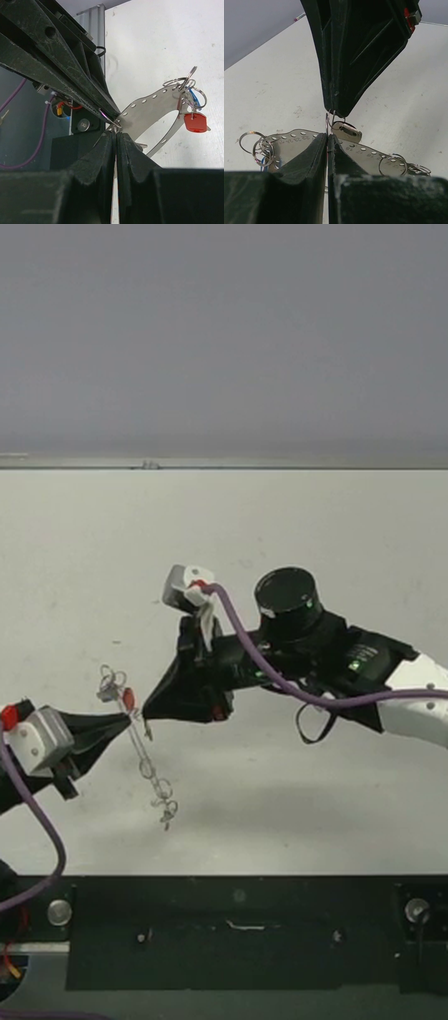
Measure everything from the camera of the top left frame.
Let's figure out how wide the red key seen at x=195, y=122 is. 0.8 inches
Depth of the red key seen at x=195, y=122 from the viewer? 7.7 inches
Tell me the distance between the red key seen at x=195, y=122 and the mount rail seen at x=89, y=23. 19.5 inches
